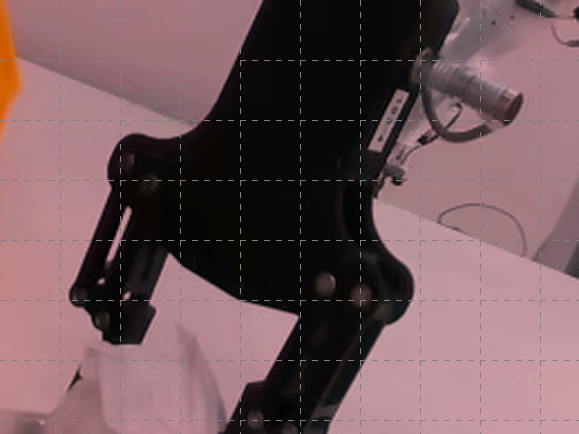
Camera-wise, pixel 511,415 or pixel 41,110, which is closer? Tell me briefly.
Between pixel 41,110 and pixel 511,415, the nearer to the camera turns out to be pixel 511,415.
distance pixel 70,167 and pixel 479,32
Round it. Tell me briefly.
A straight line from pixel 70,167 to pixel 479,32 would be 1.33 meters long.
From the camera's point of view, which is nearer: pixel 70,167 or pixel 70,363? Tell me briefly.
Between pixel 70,363 and pixel 70,167, the nearer to the camera turns out to be pixel 70,363.
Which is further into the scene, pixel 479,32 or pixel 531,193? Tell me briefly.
Out of pixel 479,32 and pixel 531,193, the one further from the camera is pixel 531,193.
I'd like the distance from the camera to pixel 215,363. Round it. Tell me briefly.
Pixel 215,363 sits 0.50 meters from the camera.
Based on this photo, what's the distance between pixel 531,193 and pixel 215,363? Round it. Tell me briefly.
The Euclidean distance from pixel 531,193 to pixel 215,363 measures 1.85 meters.
